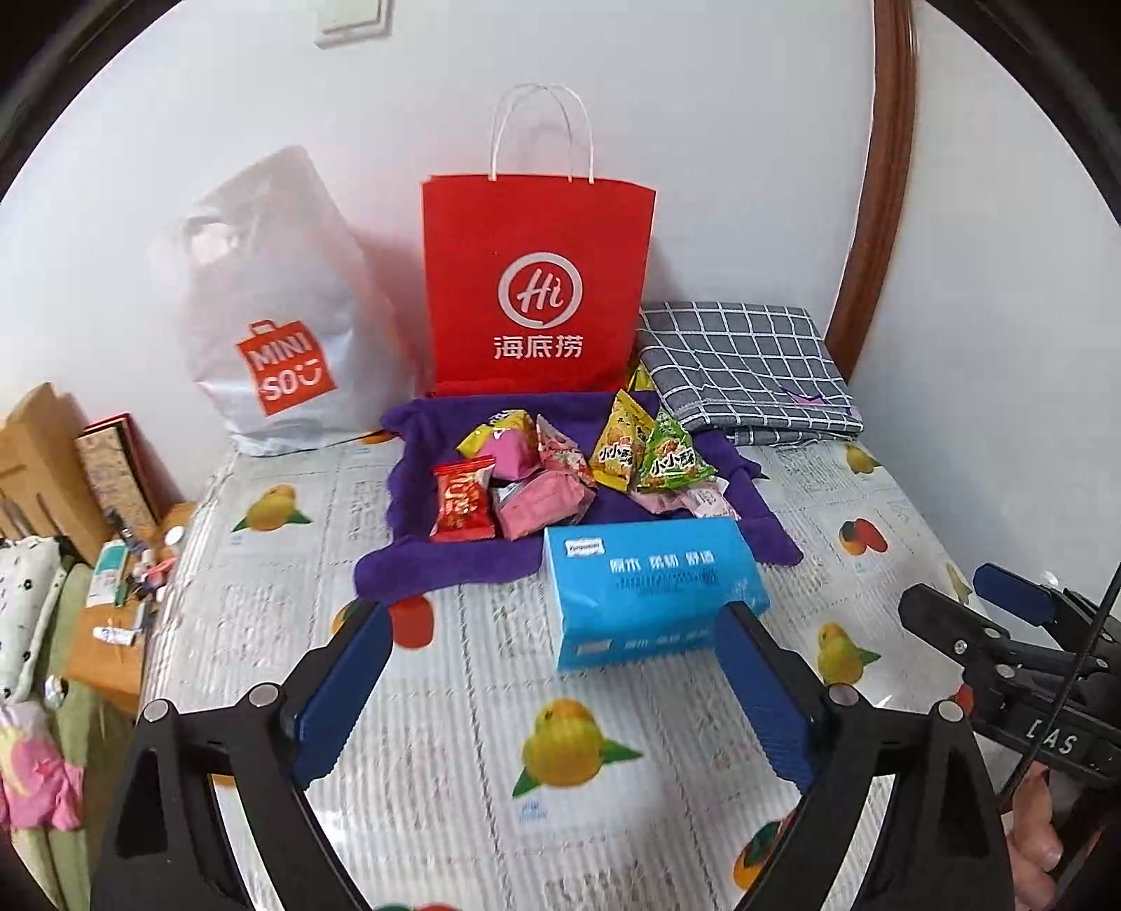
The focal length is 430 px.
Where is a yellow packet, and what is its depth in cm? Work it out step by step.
Position in the image: (621, 447)
Edge pixels: (605, 485), (638, 404)
Span in pixels = √((638 - 605)² + (485 - 404)²) = 87 px
Actual span ≈ 8.5 cm
Distance from the camera = focal length · actual span / span in pixels = 430 · 8.5 / 87 = 42.0 cm
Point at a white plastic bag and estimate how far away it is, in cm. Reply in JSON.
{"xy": [289, 336], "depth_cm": 33.6}
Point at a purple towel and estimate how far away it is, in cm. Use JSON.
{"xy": [414, 564], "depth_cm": 31.0}
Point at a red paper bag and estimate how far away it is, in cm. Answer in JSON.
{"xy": [534, 267], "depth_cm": 38.2}
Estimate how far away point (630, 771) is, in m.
0.23
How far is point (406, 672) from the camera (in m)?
0.27
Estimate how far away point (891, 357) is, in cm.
55.7
